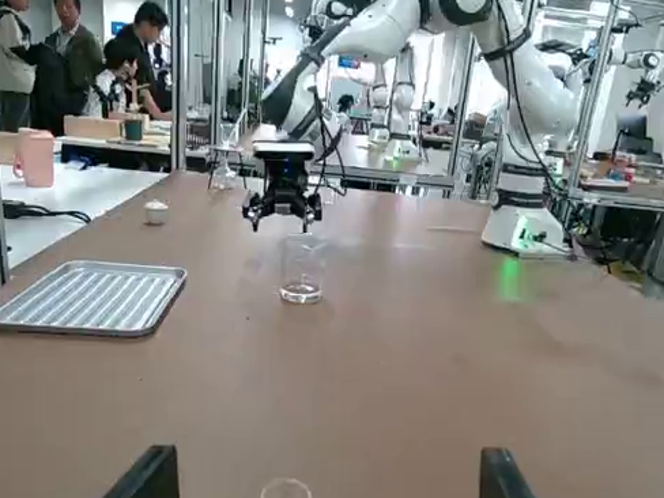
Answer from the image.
Please tell me whether the spot at (327, 272) or the spot at (308, 461) is farther from the camera.
Answer:
the spot at (327, 272)
Estimate the distance from the camera to the spot at (0, 482).
Answer:
41.9 centimetres
Find the distance between the spot at (41, 155) and the camera.
Answer:
153.3 centimetres
